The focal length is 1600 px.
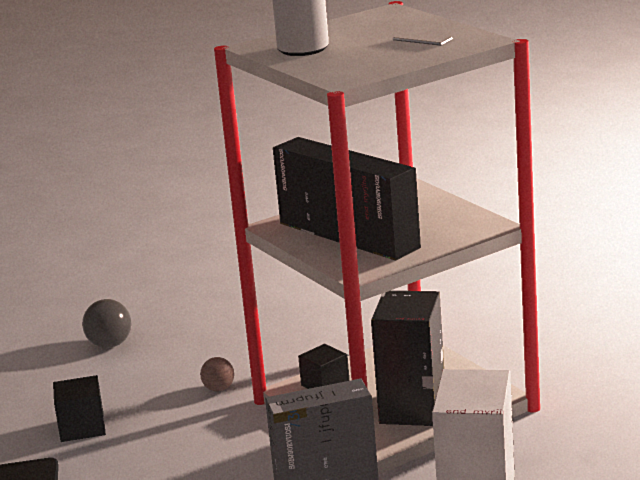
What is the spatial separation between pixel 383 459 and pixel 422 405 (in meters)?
0.08

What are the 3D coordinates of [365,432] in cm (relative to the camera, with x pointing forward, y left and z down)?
(150.6, -4.3, 18.2)

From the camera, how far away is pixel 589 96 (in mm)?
2709

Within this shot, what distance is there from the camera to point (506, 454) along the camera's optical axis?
147.8 centimetres

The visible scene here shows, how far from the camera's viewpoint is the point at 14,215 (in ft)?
7.96

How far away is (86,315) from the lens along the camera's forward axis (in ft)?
6.45

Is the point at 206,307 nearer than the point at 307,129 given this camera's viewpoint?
Yes

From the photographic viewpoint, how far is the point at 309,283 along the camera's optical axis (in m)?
2.11

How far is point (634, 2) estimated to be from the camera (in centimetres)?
321.3

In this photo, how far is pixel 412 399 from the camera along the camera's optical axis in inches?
67.23

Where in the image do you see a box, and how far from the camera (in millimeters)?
(372, 197), 1618 millimeters

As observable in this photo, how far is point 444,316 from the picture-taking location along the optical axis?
199.1 cm

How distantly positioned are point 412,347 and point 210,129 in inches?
43.85

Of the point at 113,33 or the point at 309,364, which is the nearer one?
the point at 309,364

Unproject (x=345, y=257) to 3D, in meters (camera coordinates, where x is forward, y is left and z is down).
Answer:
(1.551, -0.025, 0.017)

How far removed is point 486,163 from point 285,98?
0.51 meters

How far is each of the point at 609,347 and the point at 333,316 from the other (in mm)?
353
